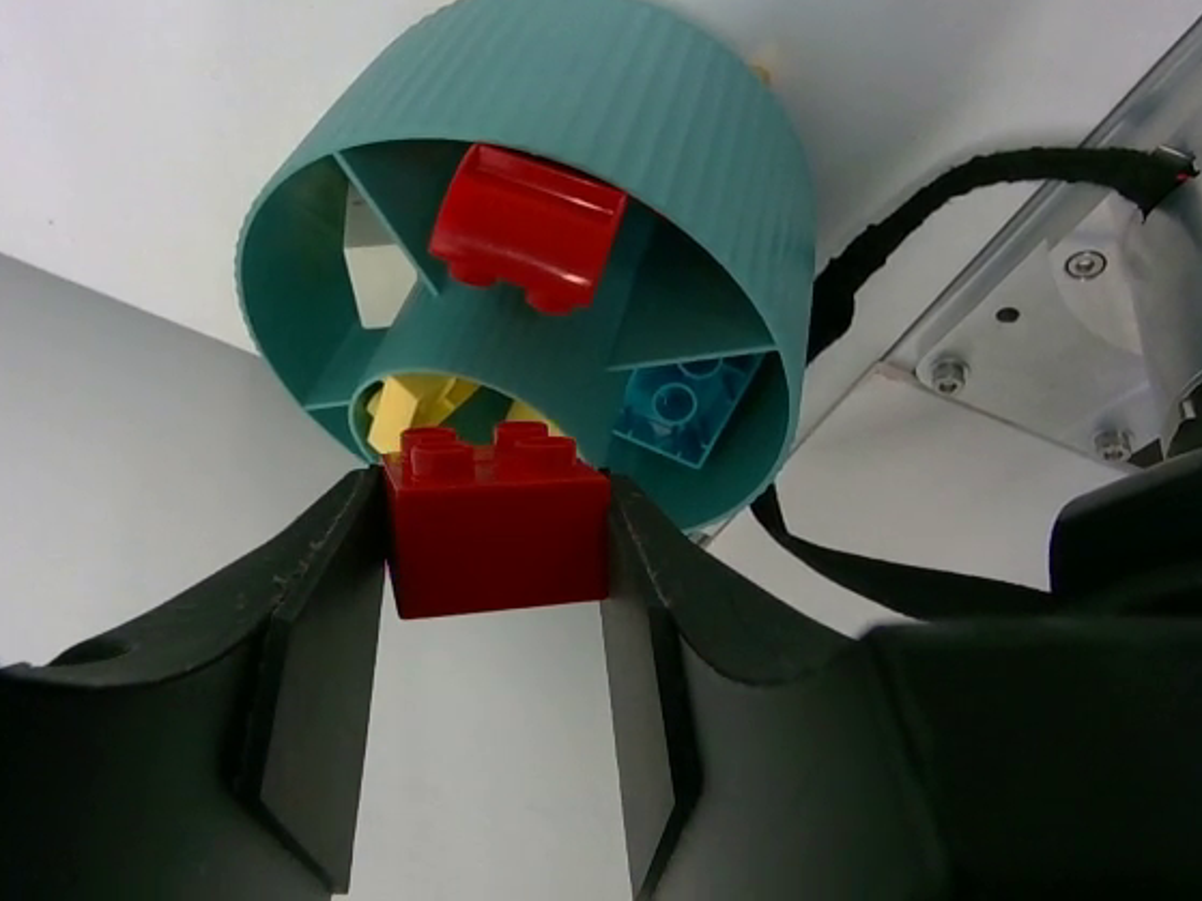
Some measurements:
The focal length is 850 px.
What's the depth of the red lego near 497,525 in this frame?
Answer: 4.7 in
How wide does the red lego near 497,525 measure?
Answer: 1.2 in
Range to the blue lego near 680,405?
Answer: 9.9 in
